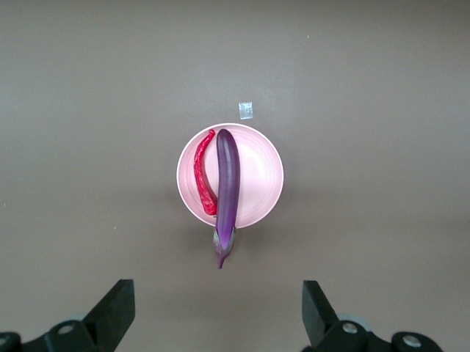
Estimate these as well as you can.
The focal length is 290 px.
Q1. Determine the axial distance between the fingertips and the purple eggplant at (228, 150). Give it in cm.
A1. 35.3 cm

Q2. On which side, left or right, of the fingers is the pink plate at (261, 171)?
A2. right

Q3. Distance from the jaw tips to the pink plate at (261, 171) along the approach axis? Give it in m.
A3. 0.387 m

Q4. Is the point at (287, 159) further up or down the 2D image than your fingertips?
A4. up

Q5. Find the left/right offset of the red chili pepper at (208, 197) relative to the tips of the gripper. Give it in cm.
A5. 4.5 cm to the left

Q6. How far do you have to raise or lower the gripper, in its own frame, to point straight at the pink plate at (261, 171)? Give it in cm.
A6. 4.2 cm up

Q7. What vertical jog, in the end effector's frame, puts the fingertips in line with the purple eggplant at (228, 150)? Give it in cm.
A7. 8.2 cm up

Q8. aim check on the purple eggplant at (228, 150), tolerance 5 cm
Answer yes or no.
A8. no

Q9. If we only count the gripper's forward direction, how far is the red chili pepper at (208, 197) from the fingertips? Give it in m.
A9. 0.371 m

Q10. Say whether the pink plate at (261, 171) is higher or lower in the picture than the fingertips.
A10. higher

